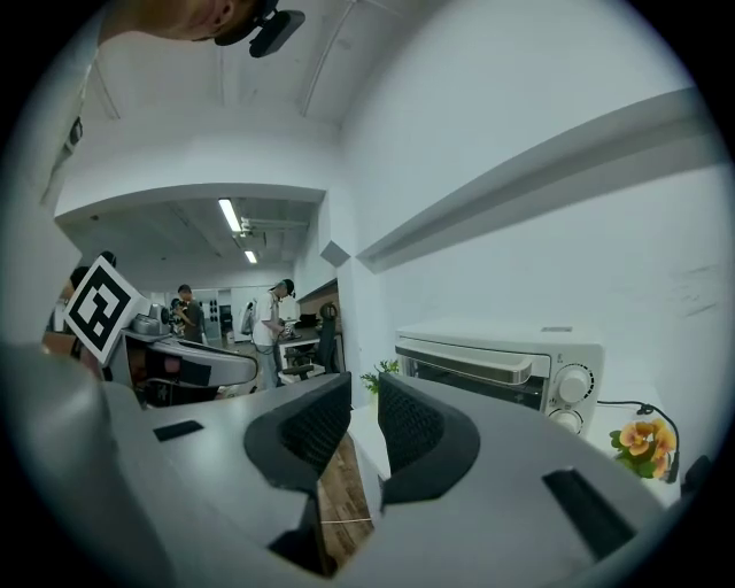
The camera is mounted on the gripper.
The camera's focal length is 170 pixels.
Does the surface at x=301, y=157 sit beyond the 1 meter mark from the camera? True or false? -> True.
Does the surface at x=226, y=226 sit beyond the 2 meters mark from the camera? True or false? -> True.
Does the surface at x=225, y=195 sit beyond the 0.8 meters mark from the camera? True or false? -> True.
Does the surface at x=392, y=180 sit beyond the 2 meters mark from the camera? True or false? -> False.
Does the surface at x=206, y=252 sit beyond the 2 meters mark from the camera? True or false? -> True.
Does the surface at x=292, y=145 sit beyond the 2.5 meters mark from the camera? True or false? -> False.
